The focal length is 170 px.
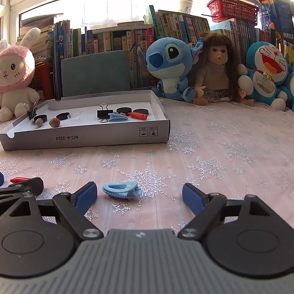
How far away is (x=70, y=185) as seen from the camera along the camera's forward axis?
0.563ft

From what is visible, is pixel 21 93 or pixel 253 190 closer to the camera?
pixel 253 190

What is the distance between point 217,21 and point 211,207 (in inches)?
29.50

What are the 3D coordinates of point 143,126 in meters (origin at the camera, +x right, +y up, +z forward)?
(-0.005, 0.029, 0.232)

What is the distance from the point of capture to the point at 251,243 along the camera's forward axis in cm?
4.5

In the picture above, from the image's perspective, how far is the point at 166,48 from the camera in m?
0.381

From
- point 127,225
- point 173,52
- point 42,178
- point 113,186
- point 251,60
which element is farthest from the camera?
point 251,60

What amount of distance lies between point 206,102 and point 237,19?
0.414 meters

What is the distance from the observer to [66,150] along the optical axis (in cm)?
23.3

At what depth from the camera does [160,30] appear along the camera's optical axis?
1.639ft

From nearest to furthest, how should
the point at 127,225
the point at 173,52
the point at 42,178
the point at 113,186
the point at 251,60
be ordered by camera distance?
the point at 127,225, the point at 113,186, the point at 42,178, the point at 173,52, the point at 251,60

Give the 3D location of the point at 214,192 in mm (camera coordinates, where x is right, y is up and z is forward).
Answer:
(72, -48, 165)

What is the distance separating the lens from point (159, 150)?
23.4 cm

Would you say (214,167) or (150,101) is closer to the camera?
(214,167)

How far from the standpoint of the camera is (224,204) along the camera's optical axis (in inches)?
3.17

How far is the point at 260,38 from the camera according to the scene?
0.466 m

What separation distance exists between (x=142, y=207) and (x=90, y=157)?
0.357 feet

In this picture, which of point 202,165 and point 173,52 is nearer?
point 202,165

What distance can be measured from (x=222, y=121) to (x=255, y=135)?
0.079 m

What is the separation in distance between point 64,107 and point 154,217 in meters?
0.402

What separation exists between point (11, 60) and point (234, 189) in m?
0.589

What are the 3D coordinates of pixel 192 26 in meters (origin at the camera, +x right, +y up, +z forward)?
(0.177, 0.449, 0.498)

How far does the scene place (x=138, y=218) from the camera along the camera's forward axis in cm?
13.8
